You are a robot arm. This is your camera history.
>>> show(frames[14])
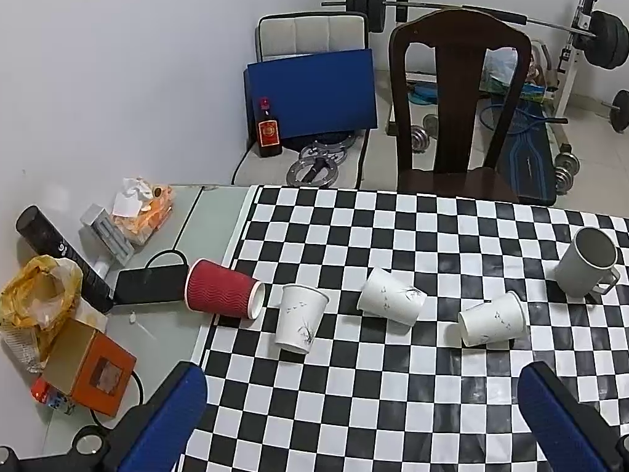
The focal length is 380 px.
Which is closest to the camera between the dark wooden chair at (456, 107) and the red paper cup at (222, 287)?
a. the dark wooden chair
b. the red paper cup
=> b.
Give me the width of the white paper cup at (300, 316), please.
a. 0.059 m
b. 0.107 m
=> a.
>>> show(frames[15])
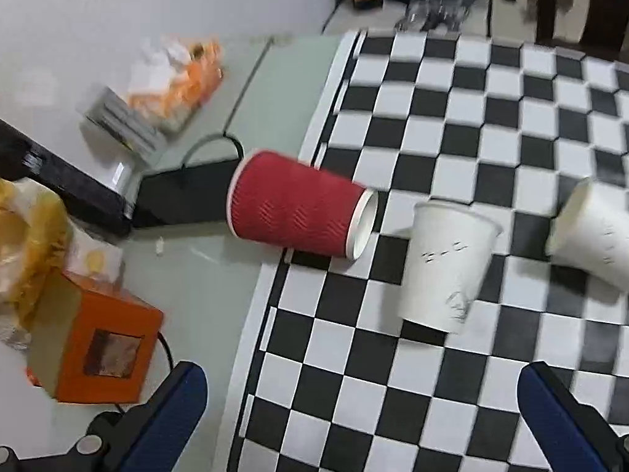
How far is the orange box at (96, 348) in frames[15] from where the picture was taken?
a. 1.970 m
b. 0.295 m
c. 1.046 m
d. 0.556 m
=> b.
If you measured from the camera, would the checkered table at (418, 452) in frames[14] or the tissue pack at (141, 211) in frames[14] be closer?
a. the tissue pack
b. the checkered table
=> b.
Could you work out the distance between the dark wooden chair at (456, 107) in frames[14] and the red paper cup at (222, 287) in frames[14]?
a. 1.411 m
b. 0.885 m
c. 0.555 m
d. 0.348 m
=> b.
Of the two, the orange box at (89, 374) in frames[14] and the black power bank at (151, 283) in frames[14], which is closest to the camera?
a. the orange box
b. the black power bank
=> a.
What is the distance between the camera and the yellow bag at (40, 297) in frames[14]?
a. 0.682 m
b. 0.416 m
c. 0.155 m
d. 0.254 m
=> b.
